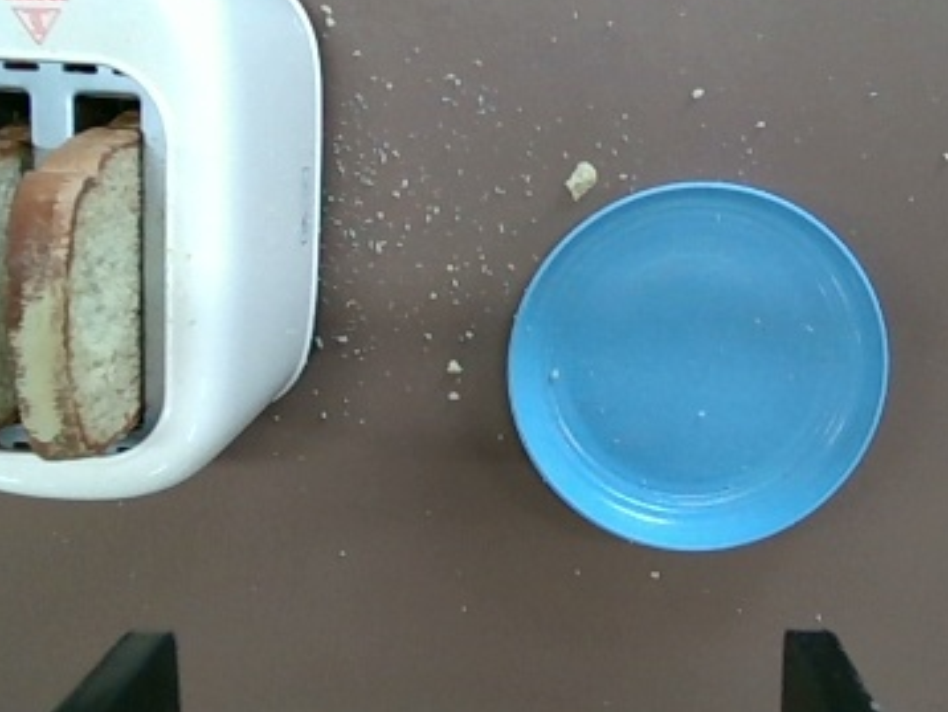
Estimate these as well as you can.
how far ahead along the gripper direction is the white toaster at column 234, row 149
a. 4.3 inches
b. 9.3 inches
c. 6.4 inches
b
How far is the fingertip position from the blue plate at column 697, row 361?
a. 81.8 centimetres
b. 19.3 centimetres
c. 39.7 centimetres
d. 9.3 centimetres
c
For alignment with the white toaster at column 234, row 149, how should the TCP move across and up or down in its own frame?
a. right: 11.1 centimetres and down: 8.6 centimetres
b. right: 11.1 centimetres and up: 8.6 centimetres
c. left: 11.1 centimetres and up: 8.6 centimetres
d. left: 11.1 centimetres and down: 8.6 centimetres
c
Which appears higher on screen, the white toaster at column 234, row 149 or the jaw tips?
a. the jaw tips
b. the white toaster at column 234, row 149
b
